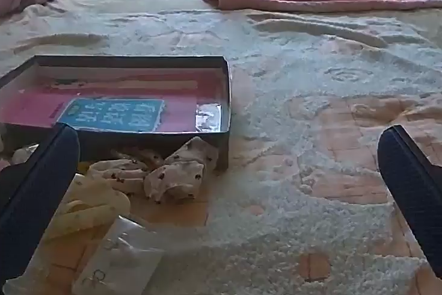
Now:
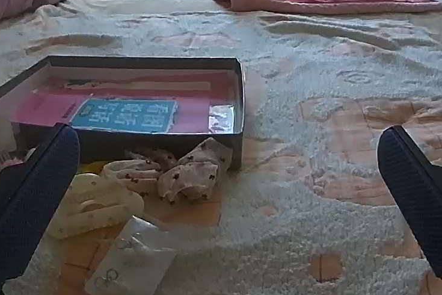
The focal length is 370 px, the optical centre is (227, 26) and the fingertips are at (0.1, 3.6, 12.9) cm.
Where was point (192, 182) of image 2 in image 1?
[177, 181]
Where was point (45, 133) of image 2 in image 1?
[39, 133]
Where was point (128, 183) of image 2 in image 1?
[114, 183]
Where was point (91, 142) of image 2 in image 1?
[90, 143]
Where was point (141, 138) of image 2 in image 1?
[128, 137]
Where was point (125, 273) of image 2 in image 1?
[112, 274]
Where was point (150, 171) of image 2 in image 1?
[135, 171]
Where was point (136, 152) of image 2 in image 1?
[123, 152]
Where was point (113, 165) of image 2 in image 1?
[99, 165]
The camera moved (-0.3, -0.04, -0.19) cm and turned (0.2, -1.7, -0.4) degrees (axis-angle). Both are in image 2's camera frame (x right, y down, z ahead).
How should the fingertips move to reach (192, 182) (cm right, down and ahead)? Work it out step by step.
Match in image 1: (177, 181)
Lens distortion: too large to triangulate
Depth by eye: about 24.2 cm
Right of the camera: about -2.5 cm
Down from the camera: about 10.9 cm
Offset = (right, down, depth) - fingertips = (-2.5, 10.9, 24.2) - (0.1, 3.6, 12.9) = (-2.6, 7.3, 11.3) cm
Between the fingers? no
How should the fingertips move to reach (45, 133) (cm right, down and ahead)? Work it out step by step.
Match in image 1: (39, 133)
Lens distortion: too large to triangulate
Depth by eye: about 31.0 cm
Right of the camera: about -17.3 cm
Down from the camera: about 10.1 cm
Offset = (right, down, depth) - fingertips = (-17.3, 10.1, 31.0) - (0.1, 3.6, 12.9) = (-17.4, 6.5, 18.1) cm
Between the fingers? no
